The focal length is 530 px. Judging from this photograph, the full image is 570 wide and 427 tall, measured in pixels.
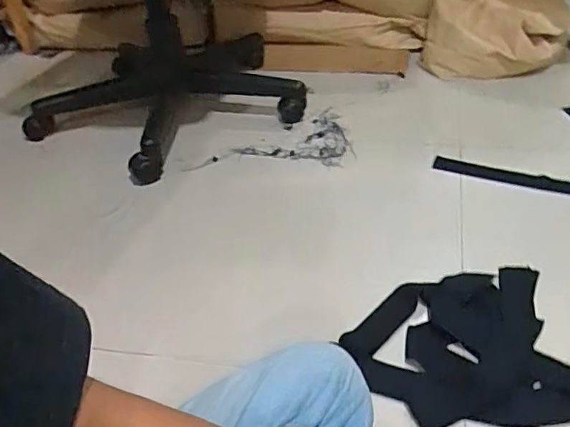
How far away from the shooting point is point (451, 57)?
1.280 meters

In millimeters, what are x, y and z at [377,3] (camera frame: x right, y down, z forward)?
(260, -580, 1477)

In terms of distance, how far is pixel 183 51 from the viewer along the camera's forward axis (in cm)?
150.9

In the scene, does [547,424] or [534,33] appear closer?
[547,424]

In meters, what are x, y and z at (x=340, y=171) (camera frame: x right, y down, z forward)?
(0.113, -0.082, 1.050)

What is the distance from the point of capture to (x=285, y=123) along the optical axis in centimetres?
125.6

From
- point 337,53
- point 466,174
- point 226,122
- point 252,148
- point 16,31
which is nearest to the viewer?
point 466,174

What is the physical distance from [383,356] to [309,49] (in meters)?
1.078

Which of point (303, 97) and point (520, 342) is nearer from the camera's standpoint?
point (520, 342)

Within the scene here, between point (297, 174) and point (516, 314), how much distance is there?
0.515 meters

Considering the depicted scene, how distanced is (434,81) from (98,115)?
0.808 meters

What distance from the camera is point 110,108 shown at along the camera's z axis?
124.4 cm

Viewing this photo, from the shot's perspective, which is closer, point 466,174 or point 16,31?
point 466,174

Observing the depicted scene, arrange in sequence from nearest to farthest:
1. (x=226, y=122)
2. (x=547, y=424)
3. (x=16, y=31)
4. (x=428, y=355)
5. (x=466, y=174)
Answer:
(x=547, y=424) → (x=428, y=355) → (x=466, y=174) → (x=226, y=122) → (x=16, y=31)

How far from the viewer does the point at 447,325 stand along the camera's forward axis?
69.5 cm

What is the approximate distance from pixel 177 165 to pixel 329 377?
2.449 feet

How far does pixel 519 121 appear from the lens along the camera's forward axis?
1124mm

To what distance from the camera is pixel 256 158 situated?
1.123 metres

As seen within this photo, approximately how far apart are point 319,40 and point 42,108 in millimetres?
730

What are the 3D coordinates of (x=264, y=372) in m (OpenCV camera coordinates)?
(-0.016, 0.144, 0.479)

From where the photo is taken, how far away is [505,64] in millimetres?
1265

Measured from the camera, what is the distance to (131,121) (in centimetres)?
125.2

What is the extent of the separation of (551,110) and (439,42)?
32.2 centimetres
